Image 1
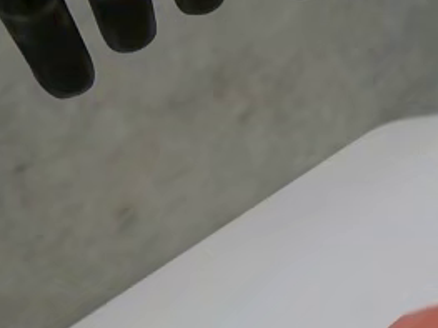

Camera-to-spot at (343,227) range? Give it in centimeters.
64.0 centimetres

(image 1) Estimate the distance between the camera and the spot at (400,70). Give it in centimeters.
101.9 centimetres

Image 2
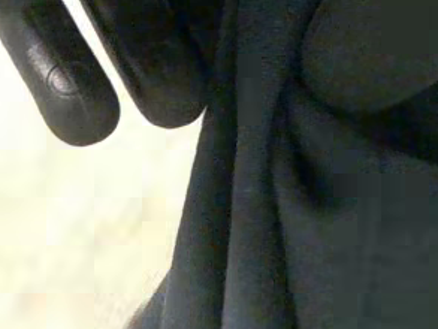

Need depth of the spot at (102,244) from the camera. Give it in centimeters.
50.7 centimetres

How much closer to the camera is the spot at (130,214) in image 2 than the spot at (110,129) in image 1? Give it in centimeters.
23.8 centimetres

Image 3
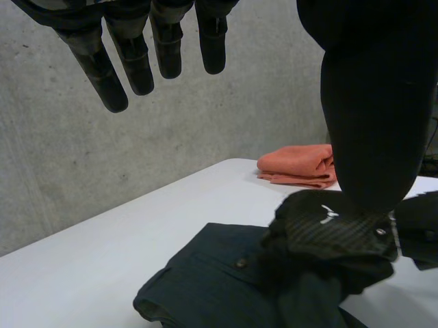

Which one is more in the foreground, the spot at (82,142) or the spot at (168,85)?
the spot at (82,142)

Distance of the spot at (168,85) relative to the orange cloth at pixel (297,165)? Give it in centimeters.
46.5 centimetres

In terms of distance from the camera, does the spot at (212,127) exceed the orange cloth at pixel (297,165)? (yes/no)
yes

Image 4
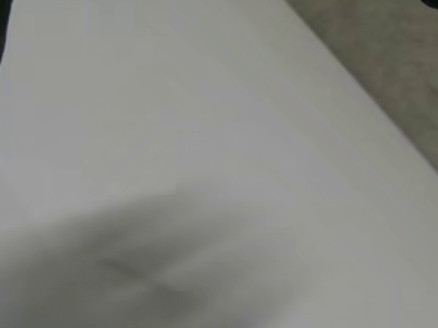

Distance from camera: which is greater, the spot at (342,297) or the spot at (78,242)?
the spot at (342,297)

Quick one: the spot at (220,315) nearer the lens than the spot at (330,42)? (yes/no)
yes

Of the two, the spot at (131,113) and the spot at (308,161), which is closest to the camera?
the spot at (131,113)

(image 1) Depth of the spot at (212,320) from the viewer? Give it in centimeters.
56.3 centimetres

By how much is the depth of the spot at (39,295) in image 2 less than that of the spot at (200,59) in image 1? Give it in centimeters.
32.0 centimetres

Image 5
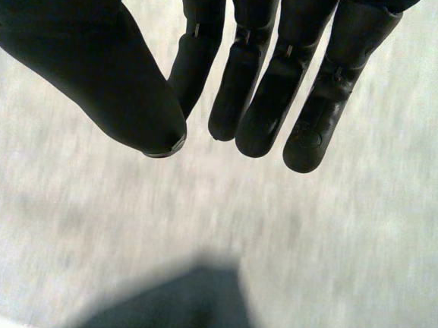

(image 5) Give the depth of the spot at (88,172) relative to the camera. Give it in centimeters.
42.8 centimetres

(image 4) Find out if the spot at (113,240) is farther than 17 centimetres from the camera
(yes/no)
yes

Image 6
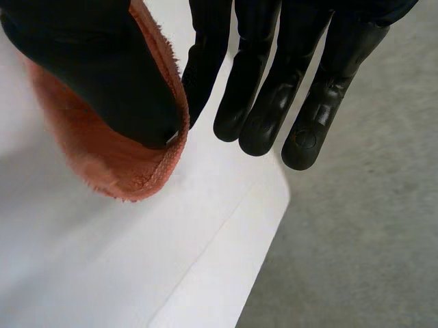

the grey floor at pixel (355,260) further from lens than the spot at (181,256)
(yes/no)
yes

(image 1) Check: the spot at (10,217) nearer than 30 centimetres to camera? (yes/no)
no

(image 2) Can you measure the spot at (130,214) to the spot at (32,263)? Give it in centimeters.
9.0 centimetres

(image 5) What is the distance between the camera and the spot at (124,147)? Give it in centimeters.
43.7 centimetres

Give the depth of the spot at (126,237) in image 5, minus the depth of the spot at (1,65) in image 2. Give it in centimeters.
-6.7 centimetres

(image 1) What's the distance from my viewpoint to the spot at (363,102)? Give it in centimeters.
97.2 centimetres

